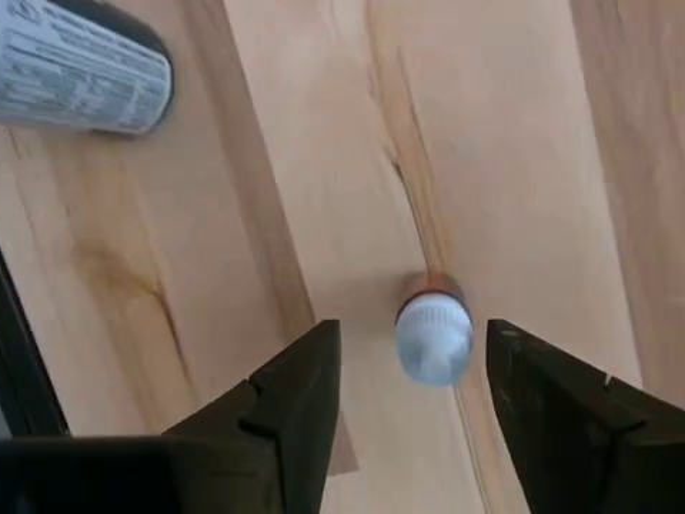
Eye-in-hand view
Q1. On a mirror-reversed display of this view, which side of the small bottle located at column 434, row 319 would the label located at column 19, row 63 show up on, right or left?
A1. right

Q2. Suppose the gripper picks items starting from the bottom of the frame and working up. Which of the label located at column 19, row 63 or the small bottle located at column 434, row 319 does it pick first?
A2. the small bottle

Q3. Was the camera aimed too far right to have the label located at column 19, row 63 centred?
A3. yes

